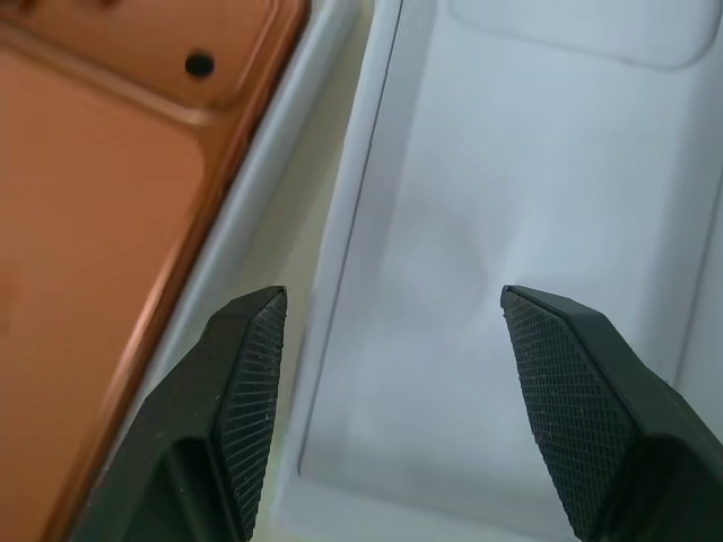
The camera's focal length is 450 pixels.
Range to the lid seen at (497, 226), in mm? 123 mm
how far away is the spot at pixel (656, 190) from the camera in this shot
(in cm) 12.2 cm
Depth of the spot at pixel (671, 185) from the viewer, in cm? 12.2 cm
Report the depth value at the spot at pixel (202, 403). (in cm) 6.1 cm
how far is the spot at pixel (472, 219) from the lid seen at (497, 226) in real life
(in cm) 0.7 cm
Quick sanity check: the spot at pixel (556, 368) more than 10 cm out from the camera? no
